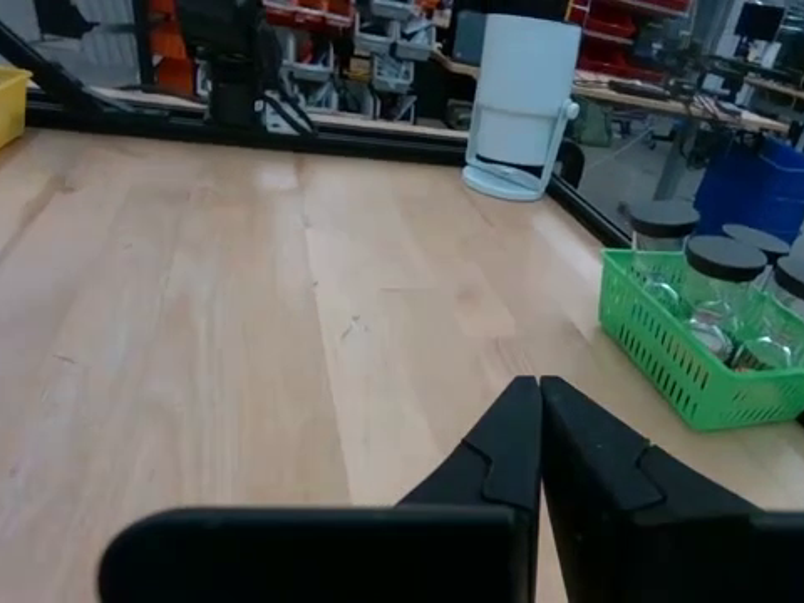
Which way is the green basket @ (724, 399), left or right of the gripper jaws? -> right
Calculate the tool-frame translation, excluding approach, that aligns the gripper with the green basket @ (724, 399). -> right 128 millimeters and down 106 millimeters
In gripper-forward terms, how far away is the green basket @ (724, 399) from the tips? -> 179 millimeters
